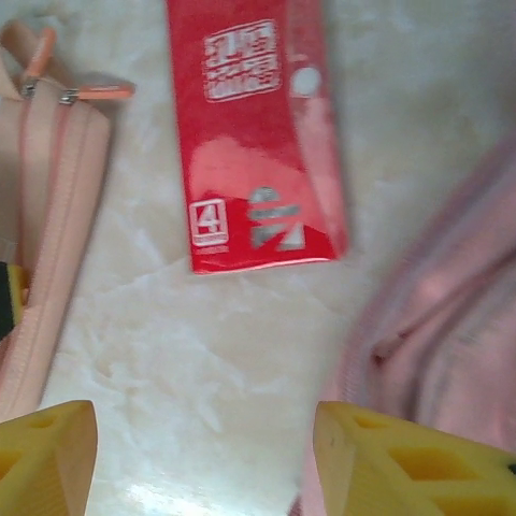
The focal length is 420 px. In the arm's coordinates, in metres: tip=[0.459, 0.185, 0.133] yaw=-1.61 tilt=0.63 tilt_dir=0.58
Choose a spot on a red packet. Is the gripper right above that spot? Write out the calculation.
Red packet: pixel (259, 151)
Where the gripper would land: (300, 346)
Error right in the image ≈ -0.017 m
Error up in the image ≈ 0.094 m
Image right, in the arm's axes = (cos(yaw), sin(yaw)) = (cos(-1.61), sin(-1.61)) = (-0.039, -0.999)
Image up, in the arm's axes = (-sin(yaw), cos(yaw)) = (0.999, -0.039)
Move = error right × image right + error up × image up = -0.017 × (-0.039, -0.999) + 0.094 × (0.999, -0.039) = (0.095, 0.013) m
New position = tip + move = (0.459, 0.185) + (0.095, 0.013) = (0.554, 0.198) m
Distance to move = √(0.095² + 0.013²) = 0.096 m
Lined up (within 0.02 m)? 0.096 ≥ 0.02, so no
